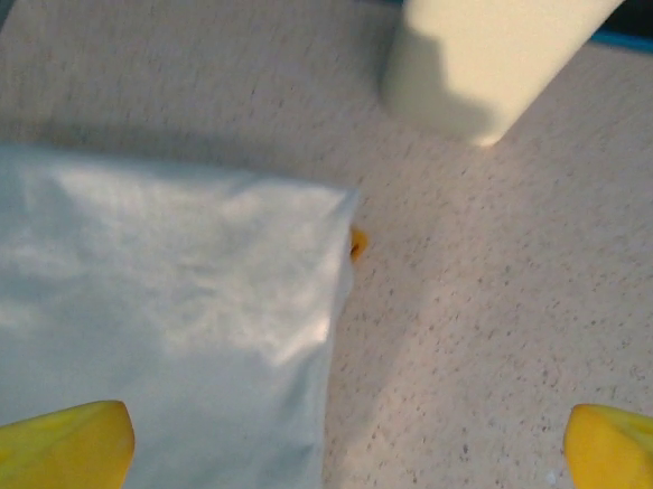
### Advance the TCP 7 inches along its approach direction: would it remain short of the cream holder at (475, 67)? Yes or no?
yes

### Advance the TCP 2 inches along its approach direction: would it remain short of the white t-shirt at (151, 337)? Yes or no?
yes

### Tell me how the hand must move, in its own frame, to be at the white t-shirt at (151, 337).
9.6 centimetres left, then 5.4 centimetres down, then 10.5 centimetres forward

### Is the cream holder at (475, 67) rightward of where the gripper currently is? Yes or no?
yes

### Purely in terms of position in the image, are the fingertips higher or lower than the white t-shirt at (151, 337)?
lower

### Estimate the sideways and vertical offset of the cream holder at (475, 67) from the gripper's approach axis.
9.0 centimetres right, then 6.0 centimetres up

